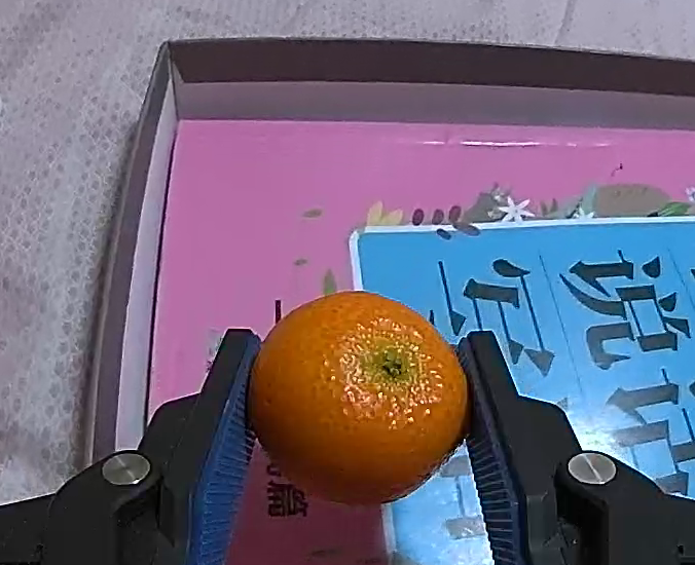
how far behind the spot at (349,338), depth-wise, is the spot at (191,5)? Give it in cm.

14.1 cm

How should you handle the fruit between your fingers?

Hold it with a gentle, steady grip so the skin isn't bruised or split.

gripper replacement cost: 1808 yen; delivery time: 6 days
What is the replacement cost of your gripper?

1808 yen

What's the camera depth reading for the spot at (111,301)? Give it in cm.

14.4 cm

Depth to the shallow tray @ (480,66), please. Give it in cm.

21.6 cm

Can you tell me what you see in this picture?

Two black gripper fingers with blue ridged pads hold an orange citrus fruit above a shallow box with a pink and blue printed surface inside, resting on a pale patterned cloth.

